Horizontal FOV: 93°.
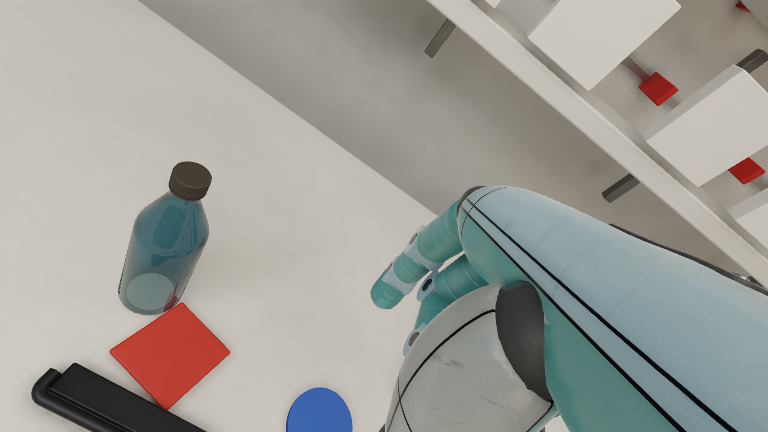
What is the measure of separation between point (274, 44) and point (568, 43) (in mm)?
1214

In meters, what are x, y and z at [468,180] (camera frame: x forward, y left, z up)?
(1.750, -0.401, 0.169)

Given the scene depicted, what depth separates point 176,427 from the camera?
38.0cm

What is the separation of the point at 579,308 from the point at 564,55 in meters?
0.950

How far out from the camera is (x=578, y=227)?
0.089 m

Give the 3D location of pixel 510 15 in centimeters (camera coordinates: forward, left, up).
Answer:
(132.6, -45.5, 72.2)

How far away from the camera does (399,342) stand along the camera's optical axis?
62.4cm

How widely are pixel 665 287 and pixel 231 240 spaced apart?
57.4 centimetres

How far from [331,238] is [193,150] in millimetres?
279

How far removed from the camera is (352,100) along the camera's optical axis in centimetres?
165.1

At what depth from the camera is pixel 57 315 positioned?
1.283 feet

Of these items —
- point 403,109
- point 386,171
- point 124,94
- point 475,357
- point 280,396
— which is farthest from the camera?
point 386,171

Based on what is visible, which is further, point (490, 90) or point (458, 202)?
point (490, 90)

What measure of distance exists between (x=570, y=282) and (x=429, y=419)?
46 mm

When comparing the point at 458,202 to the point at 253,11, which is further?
the point at 253,11

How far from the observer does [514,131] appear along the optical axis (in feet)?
5.135

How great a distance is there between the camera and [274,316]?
527 mm

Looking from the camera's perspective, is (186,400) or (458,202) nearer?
(458,202)

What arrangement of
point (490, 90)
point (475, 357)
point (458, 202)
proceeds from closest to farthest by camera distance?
point (475, 357), point (458, 202), point (490, 90)

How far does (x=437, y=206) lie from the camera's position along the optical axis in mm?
1877

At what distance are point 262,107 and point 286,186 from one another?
0.225m

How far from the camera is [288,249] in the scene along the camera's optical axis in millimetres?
612

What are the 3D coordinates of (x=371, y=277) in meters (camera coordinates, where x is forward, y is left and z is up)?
(0.679, 0.023, -0.113)
